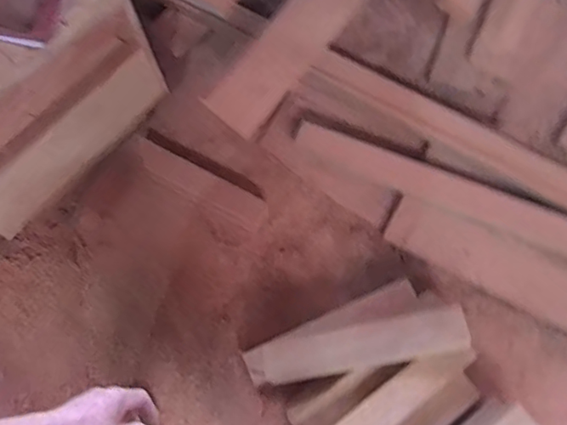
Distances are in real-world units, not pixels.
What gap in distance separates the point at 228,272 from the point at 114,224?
0.349 metres

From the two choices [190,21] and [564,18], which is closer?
[564,18]

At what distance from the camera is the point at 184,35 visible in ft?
4.938

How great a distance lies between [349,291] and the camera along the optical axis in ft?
4.474

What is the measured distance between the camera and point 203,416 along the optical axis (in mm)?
1279

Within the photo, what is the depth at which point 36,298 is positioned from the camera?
1417 millimetres

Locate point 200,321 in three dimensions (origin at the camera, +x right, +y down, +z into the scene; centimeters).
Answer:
(-21.7, 28.4, 137.0)

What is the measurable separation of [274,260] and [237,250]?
0.108m

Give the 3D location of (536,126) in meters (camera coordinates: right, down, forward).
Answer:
(0.656, -0.224, 1.380)

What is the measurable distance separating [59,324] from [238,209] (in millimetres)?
567

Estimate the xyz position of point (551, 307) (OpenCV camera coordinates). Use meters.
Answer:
(0.644, 0.228, 1.282)

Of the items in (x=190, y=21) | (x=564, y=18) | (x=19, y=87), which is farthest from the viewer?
(x=190, y=21)

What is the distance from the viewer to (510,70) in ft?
4.604

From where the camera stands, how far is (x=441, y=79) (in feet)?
4.814

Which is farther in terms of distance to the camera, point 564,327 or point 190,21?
point 190,21

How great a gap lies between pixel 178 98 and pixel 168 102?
1.31 inches

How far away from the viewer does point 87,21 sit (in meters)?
1.109

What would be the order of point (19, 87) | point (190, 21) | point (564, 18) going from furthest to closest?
point (190, 21) > point (564, 18) > point (19, 87)

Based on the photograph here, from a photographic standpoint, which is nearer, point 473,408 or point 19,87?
point 19,87

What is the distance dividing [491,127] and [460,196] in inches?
8.61

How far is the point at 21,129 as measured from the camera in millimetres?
1169

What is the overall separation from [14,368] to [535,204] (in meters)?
1.397

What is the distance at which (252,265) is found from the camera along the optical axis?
1.431 metres
